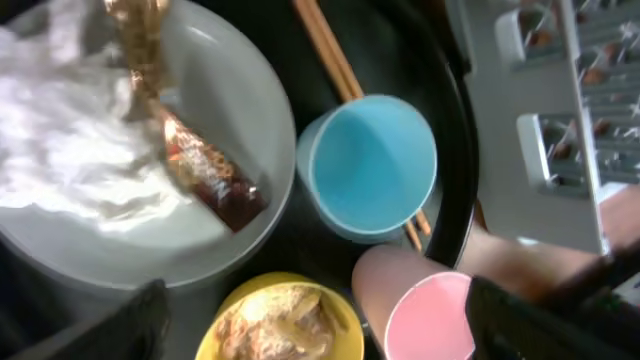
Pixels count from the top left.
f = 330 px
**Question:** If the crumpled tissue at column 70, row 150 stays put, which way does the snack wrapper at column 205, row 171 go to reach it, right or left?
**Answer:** left

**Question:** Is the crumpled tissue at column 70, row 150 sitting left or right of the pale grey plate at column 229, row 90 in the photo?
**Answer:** left

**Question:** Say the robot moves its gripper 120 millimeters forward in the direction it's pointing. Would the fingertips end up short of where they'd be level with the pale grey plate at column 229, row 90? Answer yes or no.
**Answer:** yes

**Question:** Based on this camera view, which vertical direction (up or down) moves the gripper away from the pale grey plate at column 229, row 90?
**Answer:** down

